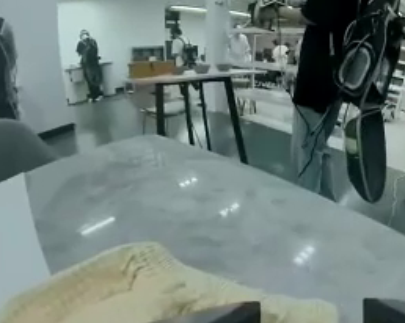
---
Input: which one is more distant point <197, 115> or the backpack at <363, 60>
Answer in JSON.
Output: {"estimate": "point <197, 115>"}
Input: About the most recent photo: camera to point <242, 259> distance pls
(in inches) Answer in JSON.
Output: {"estimate_in": 7.4}
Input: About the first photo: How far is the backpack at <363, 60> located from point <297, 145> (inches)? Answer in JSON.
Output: {"estimate_in": 18.8}
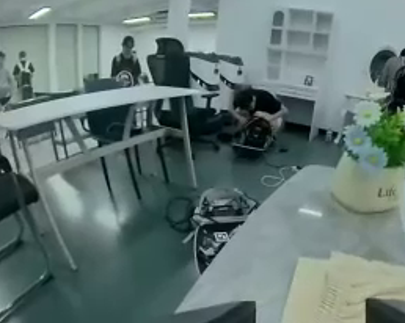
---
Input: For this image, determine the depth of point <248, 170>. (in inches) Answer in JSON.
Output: {"estimate_in": 90.0}
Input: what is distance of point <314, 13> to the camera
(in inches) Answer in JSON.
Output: {"estimate_in": 119.6}
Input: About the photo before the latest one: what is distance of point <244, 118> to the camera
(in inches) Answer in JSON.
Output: {"estimate_in": 136.7}
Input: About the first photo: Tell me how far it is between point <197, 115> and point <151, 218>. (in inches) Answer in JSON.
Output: {"estimate_in": 133.4}
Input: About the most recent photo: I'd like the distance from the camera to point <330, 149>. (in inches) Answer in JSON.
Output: {"estimate_in": 111.5}
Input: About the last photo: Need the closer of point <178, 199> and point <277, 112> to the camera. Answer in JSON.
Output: {"estimate": "point <178, 199>"}
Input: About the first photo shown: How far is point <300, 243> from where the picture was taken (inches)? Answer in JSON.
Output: {"estimate_in": 7.5}
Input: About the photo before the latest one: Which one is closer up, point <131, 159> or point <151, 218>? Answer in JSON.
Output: {"estimate": "point <151, 218>"}
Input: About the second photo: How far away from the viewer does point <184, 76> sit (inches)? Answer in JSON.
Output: {"estimate_in": 92.7}
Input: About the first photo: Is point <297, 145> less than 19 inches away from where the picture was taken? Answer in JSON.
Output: {"estimate": false}
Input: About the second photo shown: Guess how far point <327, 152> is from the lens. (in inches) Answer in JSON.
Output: {"estimate_in": 107.3}
